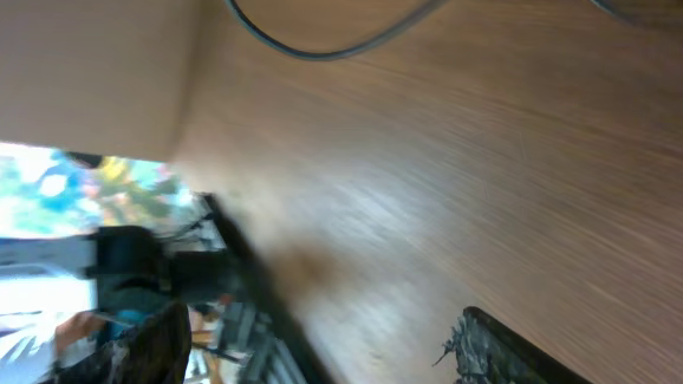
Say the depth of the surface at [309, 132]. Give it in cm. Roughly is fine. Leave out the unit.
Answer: 38
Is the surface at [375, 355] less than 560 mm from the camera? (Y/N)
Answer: Y
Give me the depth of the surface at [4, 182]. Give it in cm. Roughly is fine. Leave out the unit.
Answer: 190
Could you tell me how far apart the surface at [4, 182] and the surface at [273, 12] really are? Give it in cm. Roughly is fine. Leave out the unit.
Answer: 221
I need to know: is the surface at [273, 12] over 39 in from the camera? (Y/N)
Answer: N
